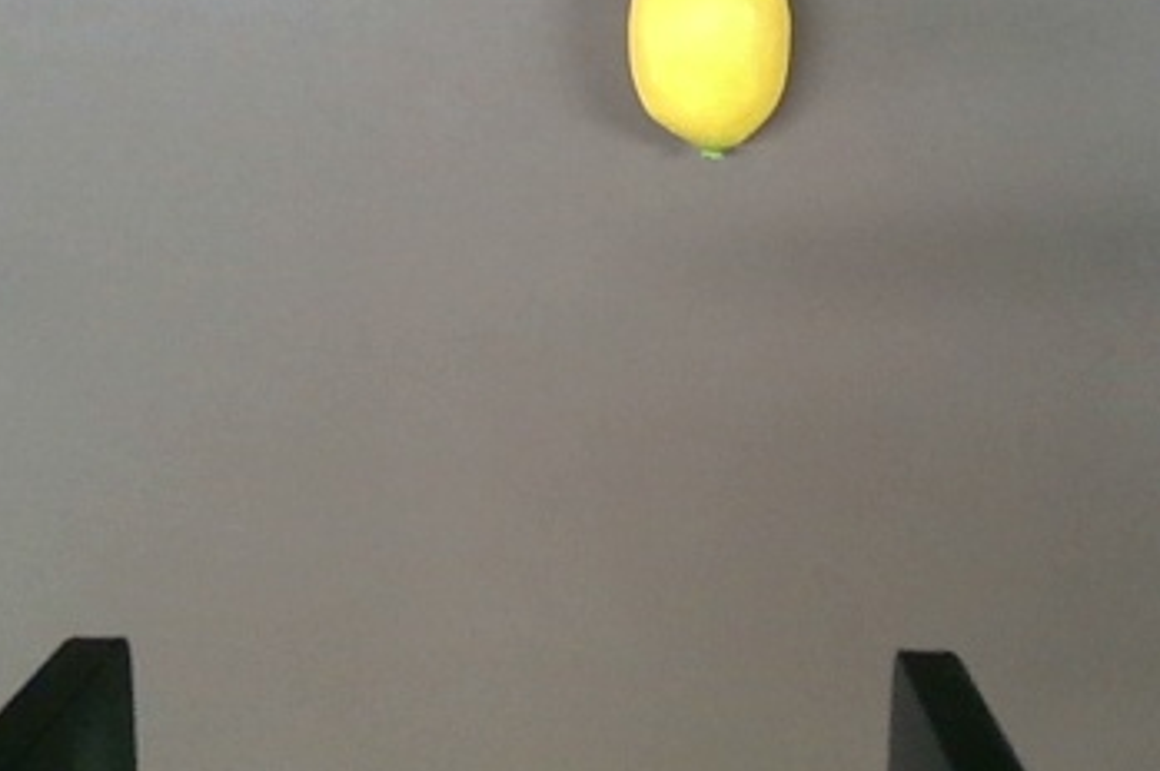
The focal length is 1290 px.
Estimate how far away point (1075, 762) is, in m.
0.614
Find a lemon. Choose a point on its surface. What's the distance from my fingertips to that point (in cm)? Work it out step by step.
Where the fingertips would meet: at (514, 714), depth ≈ 16.4 cm
Lemon: at (706, 4), depth ≈ 47.6 cm
Forward = object depth - fingertip depth = 47.6 - 16.4 = 31.2 cm
Right of the fingertips ≈ 5.1 cm
Down from the fingertips ≈ -14.4 cm
Straight-line distance = sqrt(forward^2 + right^2 + down^2) = sqrt(31.2^2 + 5.1^2 + (-14.4)^2) = 34.7 cm
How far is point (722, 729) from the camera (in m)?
0.615
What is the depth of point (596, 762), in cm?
62.2
